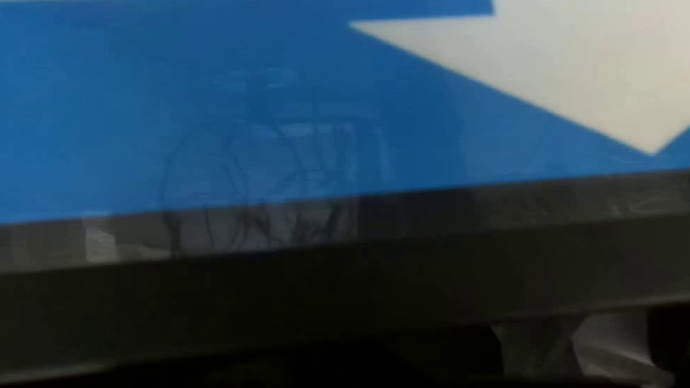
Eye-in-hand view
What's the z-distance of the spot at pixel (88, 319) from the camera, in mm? Around 78 mm.
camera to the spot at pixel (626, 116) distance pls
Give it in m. It's about 0.089 m away.
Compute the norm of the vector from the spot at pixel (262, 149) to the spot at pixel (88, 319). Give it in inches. 1.4 in
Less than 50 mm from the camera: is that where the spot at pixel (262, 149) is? no
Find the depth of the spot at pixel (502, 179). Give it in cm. 8.6 cm.
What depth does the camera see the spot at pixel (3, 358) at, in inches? It's about 3.0 in away.
